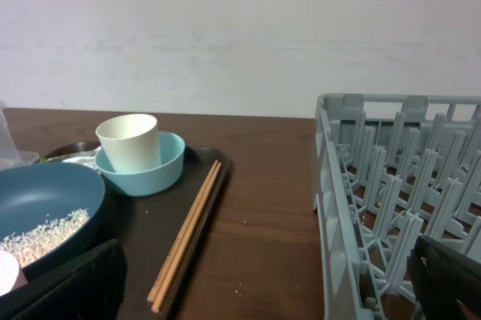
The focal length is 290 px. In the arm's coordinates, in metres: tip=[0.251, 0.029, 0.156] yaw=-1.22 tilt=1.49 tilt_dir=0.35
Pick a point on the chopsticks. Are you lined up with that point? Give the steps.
Chopsticks: at (185, 231)
Going straight down, the gripper lands: below the picture
Gap right in the picture ~ -0.092 m
Gap up in the picture ~ 0.176 m
Picture right, in the arm's axes = (cos(yaw), sin(yaw)) = (cos(-1.22), sin(-1.22)) = (0.344, -0.939)
Picture up, in the arm's axes = (-sin(yaw), cos(yaw)) = (0.939, 0.344)
Move = gap right * picture right + gap up * picture up = -0.092 * (0.344, -0.939) + 0.176 * (0.939, 0.344) = (0.134, 0.147) m
Goal = tip + move = (0.251, 0.029) + (0.134, 0.147) = (0.385, 0.176) m
Length of the move = sqrt(0.134**2 + 0.147**2) = 0.199 m
Lined up (within 0.02 m)? 0.199 >= 0.02, so no
